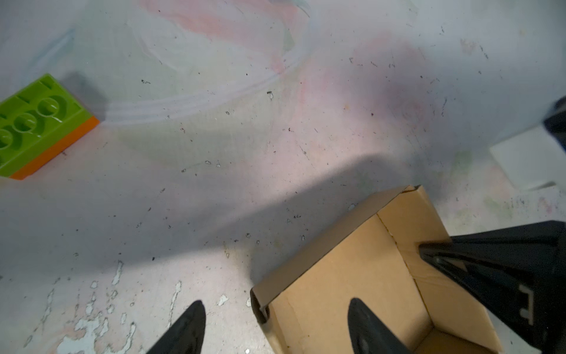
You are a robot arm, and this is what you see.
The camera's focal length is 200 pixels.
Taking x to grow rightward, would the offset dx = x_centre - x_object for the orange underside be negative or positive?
positive
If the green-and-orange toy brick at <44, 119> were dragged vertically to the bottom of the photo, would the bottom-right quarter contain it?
no
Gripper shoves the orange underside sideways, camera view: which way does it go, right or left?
left
